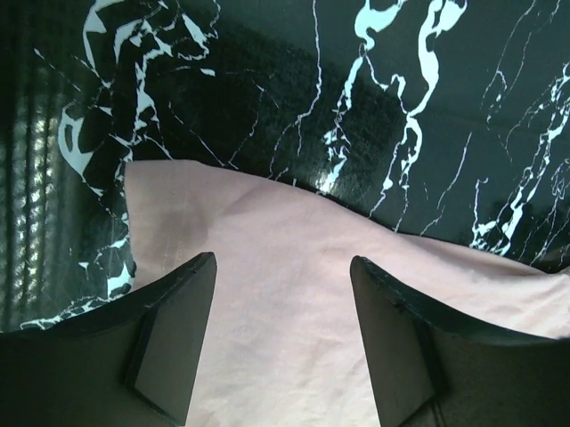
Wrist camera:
[request] how far is the hand from the pink fabric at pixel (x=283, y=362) at the finger tips
I need it in meters. Leave out the unit.
[reply] 0.125
